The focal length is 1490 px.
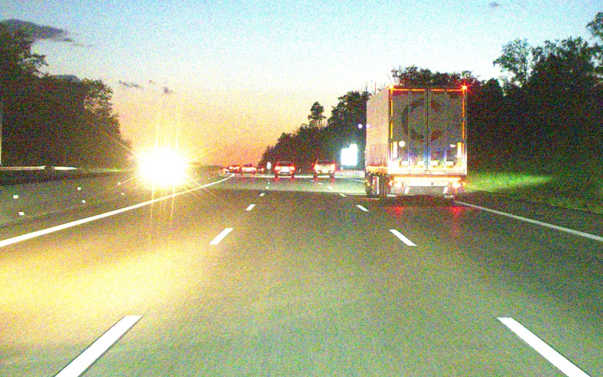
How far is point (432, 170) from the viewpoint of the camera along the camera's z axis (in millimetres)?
47990

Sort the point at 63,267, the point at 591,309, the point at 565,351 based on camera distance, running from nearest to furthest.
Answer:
the point at 565,351
the point at 591,309
the point at 63,267

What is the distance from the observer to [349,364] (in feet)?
36.6

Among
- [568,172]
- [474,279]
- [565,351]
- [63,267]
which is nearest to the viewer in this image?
[565,351]

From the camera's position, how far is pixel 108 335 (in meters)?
12.9

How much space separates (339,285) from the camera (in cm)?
1792

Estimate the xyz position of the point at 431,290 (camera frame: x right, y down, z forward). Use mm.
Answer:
(1536, 1190, 17549)

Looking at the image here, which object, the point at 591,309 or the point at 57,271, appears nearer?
the point at 591,309

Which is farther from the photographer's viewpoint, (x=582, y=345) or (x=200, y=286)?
(x=200, y=286)

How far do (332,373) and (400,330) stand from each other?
2.75m

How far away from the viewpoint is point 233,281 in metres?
18.7

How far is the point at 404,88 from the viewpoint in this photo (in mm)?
47521

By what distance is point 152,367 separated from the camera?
11.0 metres

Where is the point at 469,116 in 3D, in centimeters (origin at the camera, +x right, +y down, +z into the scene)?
(543, -231, 4790)

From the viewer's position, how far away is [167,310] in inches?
589

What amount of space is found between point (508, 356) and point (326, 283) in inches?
268

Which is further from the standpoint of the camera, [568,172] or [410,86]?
[568,172]

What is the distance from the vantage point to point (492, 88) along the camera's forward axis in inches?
1865

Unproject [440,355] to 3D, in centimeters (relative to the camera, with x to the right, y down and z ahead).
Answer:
(109, 131, 1171)

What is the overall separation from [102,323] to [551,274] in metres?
8.22

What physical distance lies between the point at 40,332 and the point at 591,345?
477cm

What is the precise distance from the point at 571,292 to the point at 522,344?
5350mm

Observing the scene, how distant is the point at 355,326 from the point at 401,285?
450 cm
